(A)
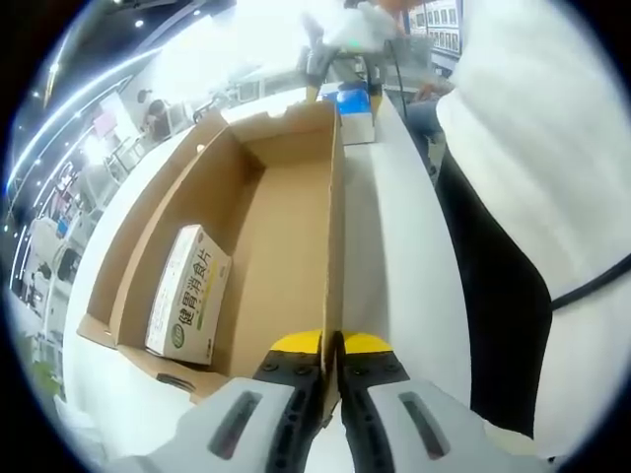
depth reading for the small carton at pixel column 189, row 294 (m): 0.141
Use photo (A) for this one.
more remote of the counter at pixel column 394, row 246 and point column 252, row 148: point column 252, row 148
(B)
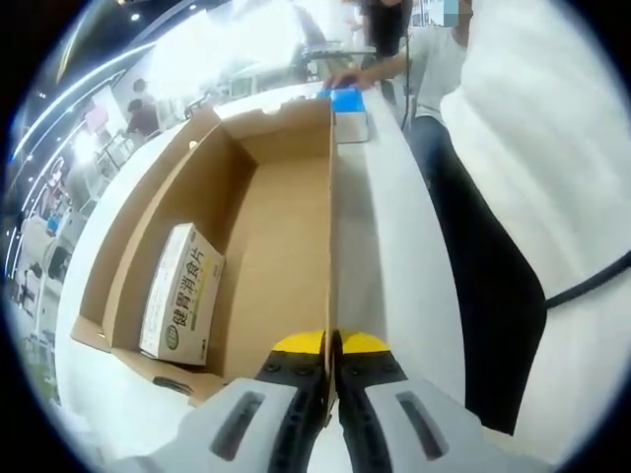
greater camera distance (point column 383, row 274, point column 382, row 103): point column 382, row 103
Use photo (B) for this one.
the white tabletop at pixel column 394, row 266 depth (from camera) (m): 0.185
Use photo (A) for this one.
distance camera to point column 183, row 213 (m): 0.169
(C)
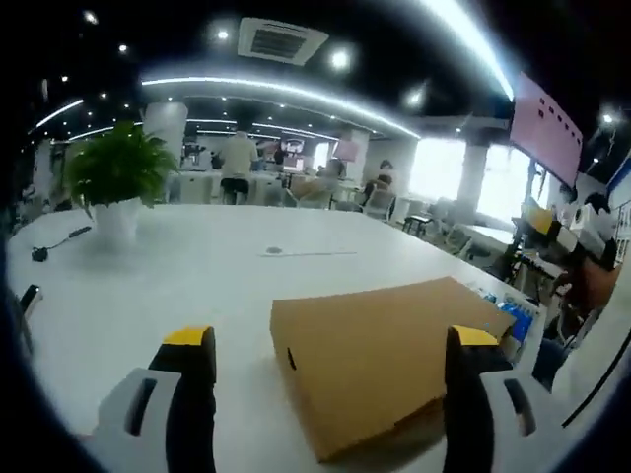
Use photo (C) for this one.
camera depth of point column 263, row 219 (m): 0.810
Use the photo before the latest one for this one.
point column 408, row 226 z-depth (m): 0.206
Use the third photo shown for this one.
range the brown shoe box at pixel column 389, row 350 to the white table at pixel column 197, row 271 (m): 0.389
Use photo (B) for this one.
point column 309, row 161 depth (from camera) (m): 0.274
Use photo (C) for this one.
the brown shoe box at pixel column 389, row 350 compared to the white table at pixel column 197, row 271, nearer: brown shoe box
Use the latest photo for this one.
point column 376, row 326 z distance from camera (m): 0.184
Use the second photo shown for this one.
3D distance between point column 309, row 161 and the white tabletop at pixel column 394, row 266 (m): 0.183
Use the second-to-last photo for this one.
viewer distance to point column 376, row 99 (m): 0.408
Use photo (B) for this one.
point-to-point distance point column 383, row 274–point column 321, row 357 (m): 0.119
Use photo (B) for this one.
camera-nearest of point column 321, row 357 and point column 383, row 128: point column 321, row 357
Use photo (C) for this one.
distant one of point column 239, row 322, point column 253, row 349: point column 239, row 322
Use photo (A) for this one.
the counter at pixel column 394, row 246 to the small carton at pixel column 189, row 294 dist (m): 0.190
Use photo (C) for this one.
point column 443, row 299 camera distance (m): 0.244
